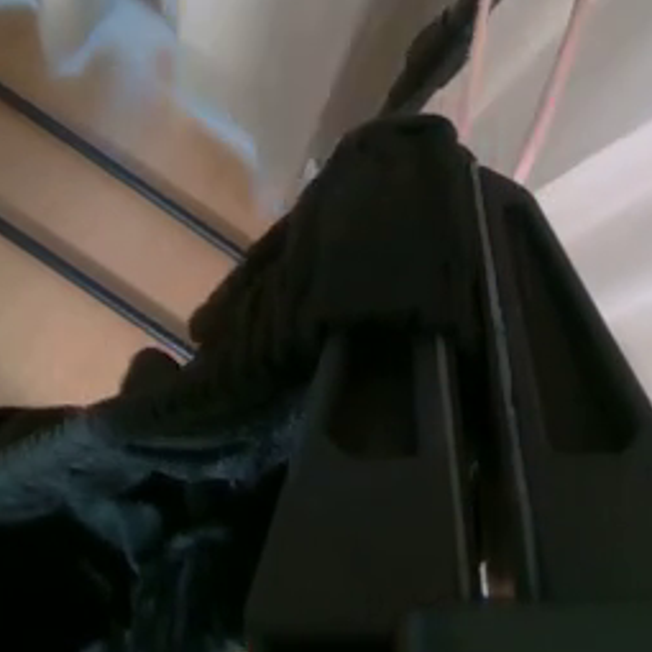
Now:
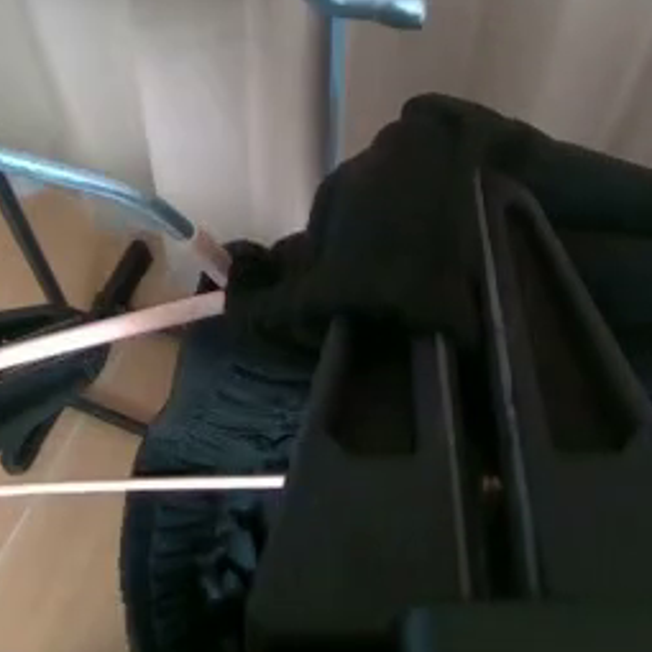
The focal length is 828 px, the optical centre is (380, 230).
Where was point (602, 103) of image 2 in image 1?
out of view
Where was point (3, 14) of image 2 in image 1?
out of view
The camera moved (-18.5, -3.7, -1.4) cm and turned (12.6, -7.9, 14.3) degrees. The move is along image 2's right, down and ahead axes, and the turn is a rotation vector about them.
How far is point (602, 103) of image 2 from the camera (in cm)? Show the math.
In image 1: out of view, so can't triangulate
Depth ≈ 83.3 cm
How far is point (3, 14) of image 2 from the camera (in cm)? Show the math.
In image 1: out of view, so can't triangulate
Depth ≈ 103.4 cm
